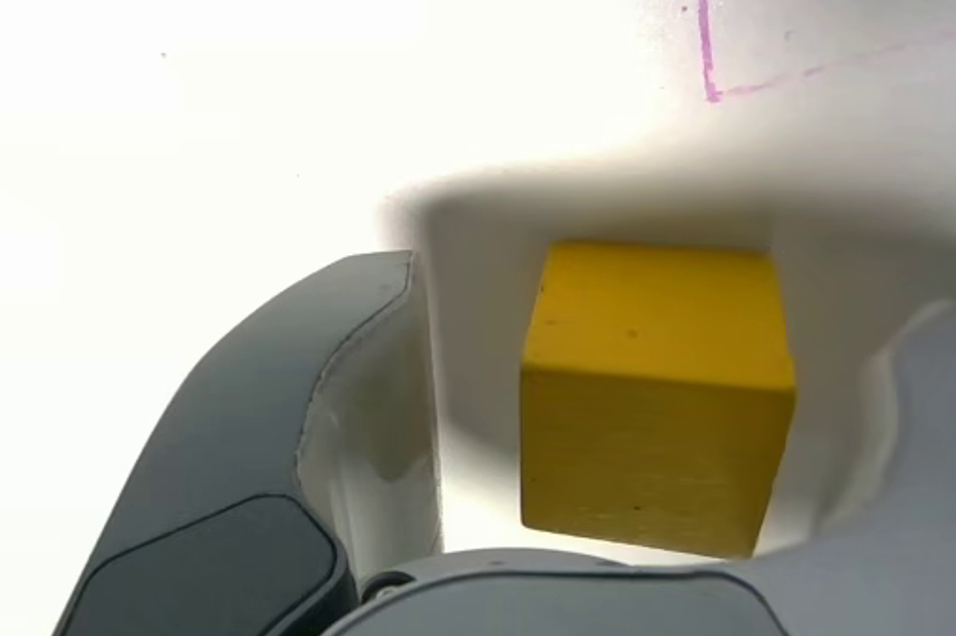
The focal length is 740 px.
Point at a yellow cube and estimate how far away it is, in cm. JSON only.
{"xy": [659, 390], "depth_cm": 11.2}
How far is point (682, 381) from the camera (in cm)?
11.0
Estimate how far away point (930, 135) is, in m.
0.116
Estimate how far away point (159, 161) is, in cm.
16.0
